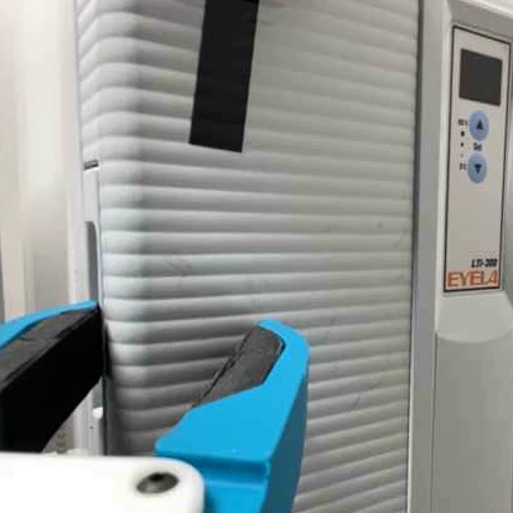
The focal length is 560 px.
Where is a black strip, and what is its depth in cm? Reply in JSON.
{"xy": [229, 11], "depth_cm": 14.4}
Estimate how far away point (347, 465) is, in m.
0.181
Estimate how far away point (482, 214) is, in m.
0.199
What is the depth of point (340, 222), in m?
0.169
